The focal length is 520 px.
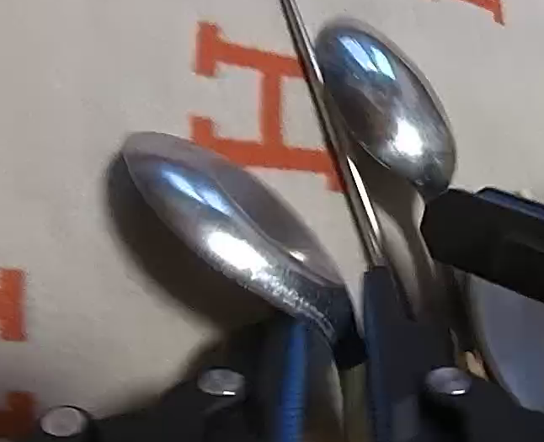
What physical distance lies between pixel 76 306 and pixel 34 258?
0.044 ft

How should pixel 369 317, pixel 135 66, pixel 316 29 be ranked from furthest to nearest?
pixel 316 29 > pixel 135 66 > pixel 369 317

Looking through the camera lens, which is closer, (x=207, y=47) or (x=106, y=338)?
(x=106, y=338)

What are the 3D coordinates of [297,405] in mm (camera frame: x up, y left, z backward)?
(-30, -3, -80)

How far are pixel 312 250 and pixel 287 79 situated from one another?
5.3 centimetres

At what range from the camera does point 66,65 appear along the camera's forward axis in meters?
0.113

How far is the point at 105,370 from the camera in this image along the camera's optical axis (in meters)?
0.106

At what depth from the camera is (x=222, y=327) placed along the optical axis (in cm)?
11.8

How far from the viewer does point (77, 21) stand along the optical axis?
0.377ft

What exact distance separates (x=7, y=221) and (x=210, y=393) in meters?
0.059

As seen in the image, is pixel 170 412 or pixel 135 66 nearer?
pixel 170 412

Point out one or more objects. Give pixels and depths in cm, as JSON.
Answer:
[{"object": "thin steel chopstick", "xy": [317, 83], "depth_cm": 13.7}, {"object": "wide steel spoon", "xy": [225, 235], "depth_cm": 9.6}]

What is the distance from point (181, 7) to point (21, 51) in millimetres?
44

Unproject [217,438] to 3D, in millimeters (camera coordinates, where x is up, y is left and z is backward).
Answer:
(-33, 9, -73)

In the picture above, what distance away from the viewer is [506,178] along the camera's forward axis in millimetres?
163

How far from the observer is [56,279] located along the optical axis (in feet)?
0.345

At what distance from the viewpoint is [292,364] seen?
87 mm

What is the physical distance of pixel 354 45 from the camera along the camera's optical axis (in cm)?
13.2
